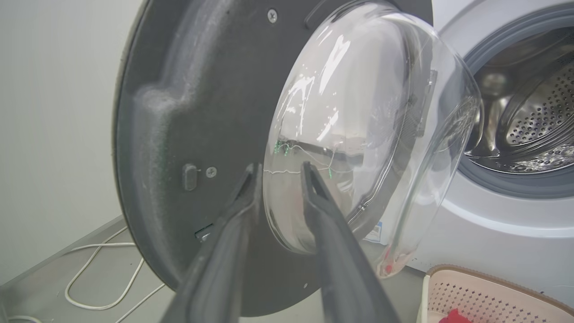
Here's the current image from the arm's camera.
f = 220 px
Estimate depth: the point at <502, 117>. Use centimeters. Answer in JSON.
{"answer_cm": 65.0}

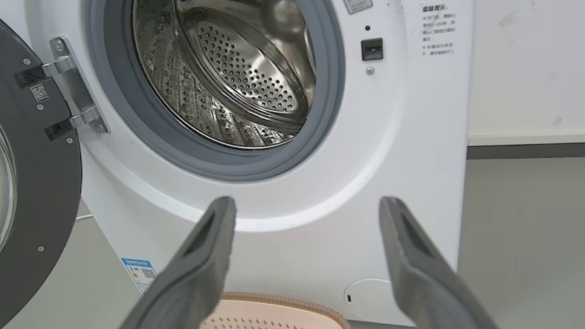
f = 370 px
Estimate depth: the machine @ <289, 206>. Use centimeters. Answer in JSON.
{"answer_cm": 53.9}

